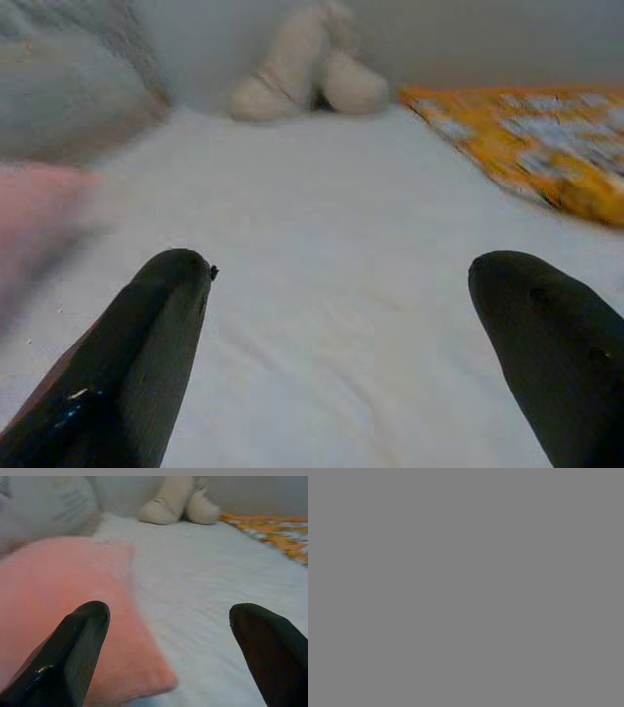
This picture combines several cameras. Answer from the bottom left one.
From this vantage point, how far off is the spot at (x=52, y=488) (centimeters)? 55.2 centimeters
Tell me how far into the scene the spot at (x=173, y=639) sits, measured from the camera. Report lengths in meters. 0.351 meters
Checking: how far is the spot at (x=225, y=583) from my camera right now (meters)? 0.554 meters
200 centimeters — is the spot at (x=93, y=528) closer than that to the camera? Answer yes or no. yes
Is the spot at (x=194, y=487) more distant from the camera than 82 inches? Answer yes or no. no
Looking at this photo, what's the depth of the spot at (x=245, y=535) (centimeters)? 100.5 centimeters
